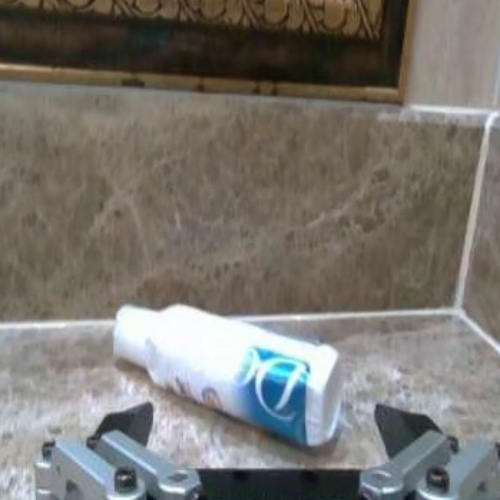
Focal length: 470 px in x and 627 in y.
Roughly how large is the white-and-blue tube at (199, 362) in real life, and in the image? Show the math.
Real span ≈ 13.9 cm
Opposite edges: (113, 339), (340, 402)
Span in pixels = √((340 − 113)² + (402 − 339)²) = 236 px
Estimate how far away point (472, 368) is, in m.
0.320
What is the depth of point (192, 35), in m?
0.292
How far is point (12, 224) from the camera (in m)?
0.305
